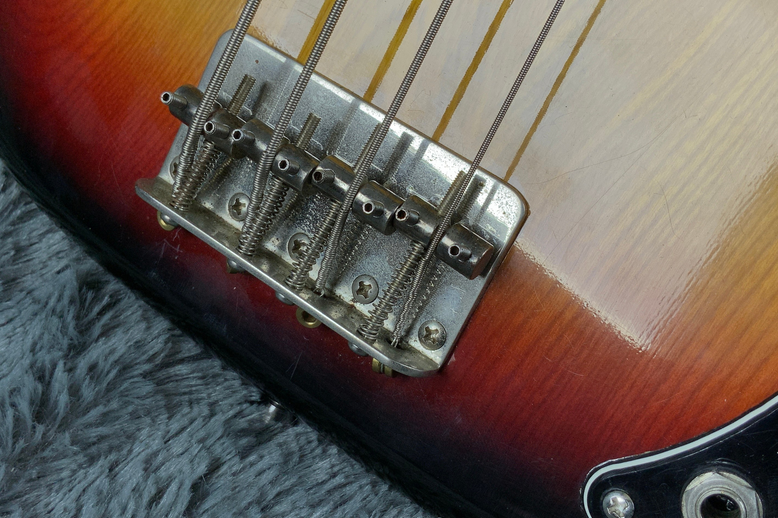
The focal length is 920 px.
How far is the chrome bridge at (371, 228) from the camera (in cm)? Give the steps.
Edge pixels: (170, 152), (464, 324)
True size ≈ 6.9 cm
Apparent size = sqrt((464 - 170)^2 + (324 - 152)^2) = 341 px
Distance = focal length * true size / apparent size = 920 * 6.9 / 341 = 18.6 cm
